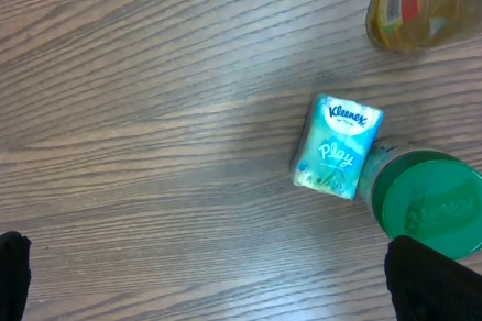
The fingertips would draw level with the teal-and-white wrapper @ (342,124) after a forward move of 6.7 inches.
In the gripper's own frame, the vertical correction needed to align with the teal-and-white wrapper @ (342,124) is 1.6 inches down.
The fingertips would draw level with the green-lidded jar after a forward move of 4.1 inches.
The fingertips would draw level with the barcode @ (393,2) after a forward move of 6.5 inches.
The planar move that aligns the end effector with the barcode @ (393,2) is 4.4 inches right and 1.8 inches up.
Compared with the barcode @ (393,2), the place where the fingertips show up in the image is lower.
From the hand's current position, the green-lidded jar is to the right.
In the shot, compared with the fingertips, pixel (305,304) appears lower.
